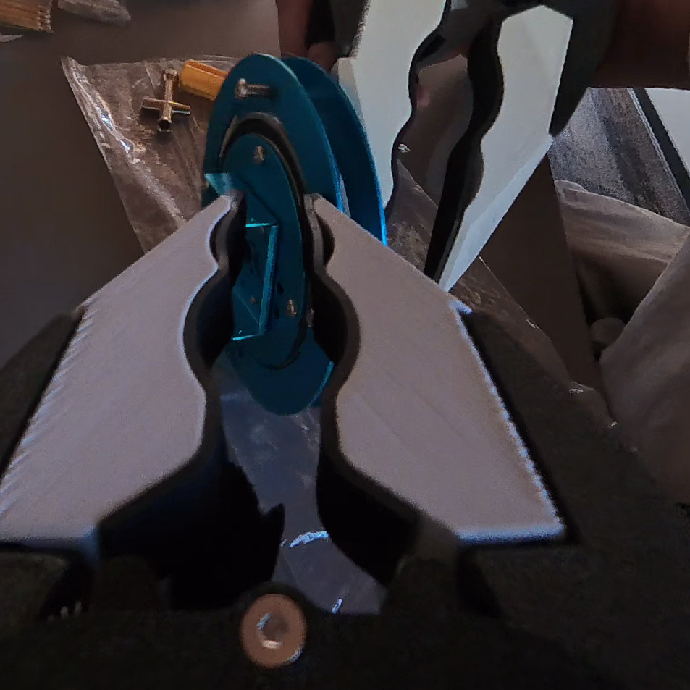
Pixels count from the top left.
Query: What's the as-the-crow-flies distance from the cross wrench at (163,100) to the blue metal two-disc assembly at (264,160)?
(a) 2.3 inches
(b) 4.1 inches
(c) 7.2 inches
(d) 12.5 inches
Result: (c)
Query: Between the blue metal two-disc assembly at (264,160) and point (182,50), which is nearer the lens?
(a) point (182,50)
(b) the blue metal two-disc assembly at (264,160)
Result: (b)
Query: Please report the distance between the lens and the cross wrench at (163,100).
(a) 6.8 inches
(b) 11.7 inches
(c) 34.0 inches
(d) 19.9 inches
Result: (b)
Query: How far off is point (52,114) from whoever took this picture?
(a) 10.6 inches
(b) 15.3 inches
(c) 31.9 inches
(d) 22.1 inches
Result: (a)
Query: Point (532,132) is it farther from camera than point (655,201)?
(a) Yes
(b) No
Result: (b)
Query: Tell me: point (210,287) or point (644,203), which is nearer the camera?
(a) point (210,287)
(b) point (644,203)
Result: (a)
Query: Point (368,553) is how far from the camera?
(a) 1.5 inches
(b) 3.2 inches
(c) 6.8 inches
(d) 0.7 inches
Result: (b)
